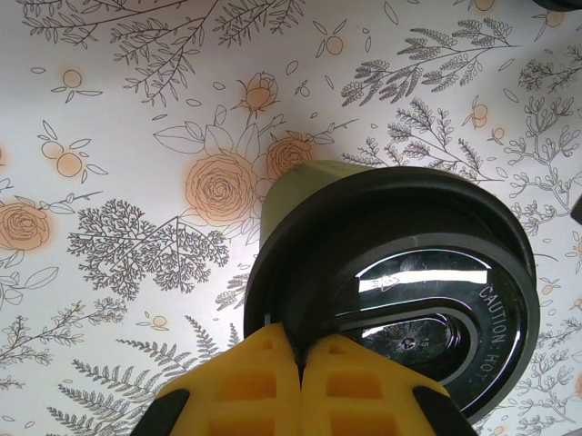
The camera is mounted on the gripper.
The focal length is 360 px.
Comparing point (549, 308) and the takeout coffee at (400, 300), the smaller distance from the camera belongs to the takeout coffee at (400, 300).
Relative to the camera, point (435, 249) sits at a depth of 82 mm.
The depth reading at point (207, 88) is 183 mm.
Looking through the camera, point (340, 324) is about 85 mm away.
